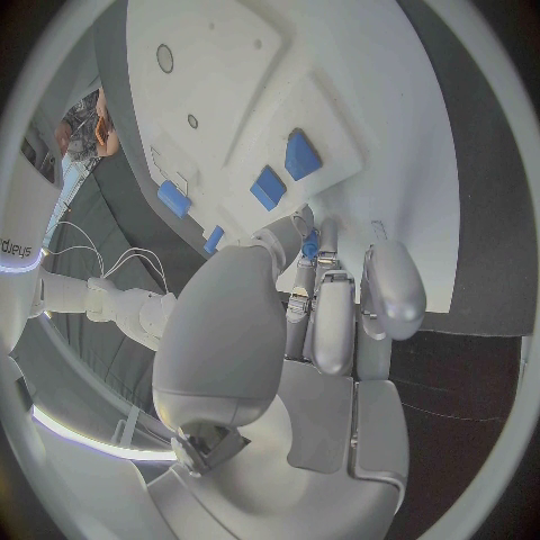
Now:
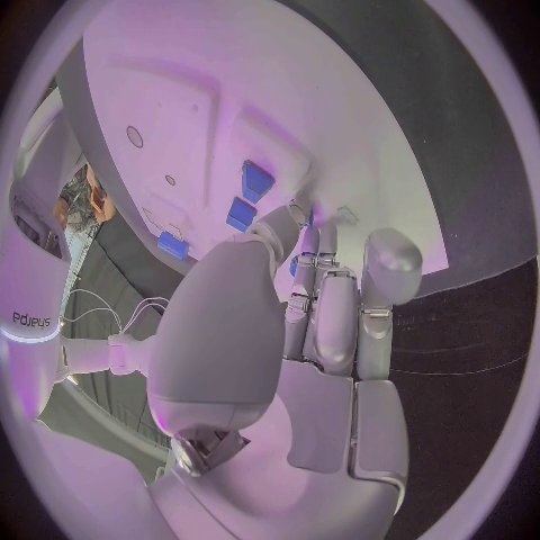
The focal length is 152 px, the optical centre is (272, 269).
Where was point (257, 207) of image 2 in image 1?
[289, 187]
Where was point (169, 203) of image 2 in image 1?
[182, 149]
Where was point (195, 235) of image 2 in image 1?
[201, 194]
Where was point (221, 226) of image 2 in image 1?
[238, 194]
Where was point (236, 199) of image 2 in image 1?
[268, 169]
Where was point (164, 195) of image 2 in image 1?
[180, 138]
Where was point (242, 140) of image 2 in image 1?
[302, 104]
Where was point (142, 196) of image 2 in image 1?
[153, 134]
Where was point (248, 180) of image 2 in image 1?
[296, 150]
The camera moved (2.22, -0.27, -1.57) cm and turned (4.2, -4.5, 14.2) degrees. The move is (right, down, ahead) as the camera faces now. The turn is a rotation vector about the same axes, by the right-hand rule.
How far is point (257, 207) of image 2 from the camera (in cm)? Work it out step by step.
Same point in image 1: (289, 187)
Lens distortion: too large to triangulate
Depth by eye ~ 12.9 cm
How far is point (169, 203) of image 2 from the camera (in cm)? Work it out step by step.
Same point in image 1: (182, 149)
Lens distortion: too large to triangulate
Depth by eye ~ 17.7 cm
